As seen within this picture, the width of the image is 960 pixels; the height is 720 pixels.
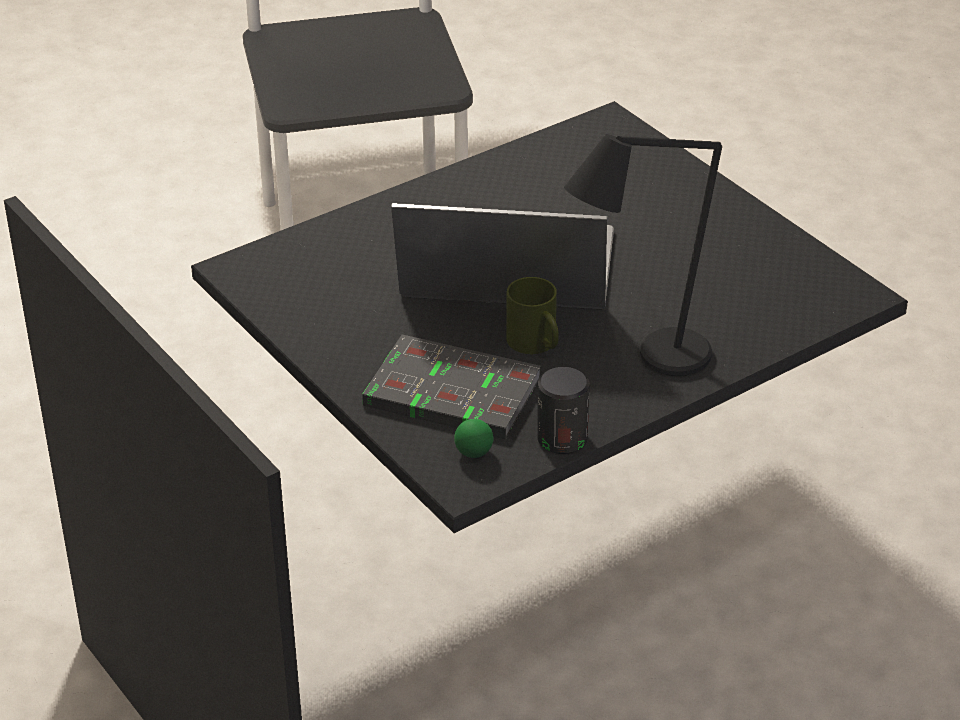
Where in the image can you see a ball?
(473, 438)

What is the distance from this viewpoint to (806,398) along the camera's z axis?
4246 millimetres

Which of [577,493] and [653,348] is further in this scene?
[577,493]

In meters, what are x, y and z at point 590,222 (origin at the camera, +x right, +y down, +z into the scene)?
(0.167, -0.208, 3.147)

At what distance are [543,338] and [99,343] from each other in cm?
67.7

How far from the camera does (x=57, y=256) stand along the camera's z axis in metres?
3.02

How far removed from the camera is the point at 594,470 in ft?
13.37

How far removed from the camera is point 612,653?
12.102ft

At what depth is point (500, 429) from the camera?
304.6cm

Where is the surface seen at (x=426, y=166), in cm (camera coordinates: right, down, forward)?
(-12.5, -45.1, 483.7)

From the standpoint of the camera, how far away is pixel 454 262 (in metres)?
3.25

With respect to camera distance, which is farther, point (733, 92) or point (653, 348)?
point (733, 92)

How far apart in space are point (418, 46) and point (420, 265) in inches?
51.61

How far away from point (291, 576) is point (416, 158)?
143.9 cm

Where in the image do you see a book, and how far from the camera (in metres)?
(451, 385), 3.120 metres

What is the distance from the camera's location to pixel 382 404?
10.180 ft

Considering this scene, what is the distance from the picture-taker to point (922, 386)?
427.4 centimetres

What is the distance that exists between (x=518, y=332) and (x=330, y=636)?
82.4 centimetres

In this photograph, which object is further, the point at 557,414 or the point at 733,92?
the point at 733,92
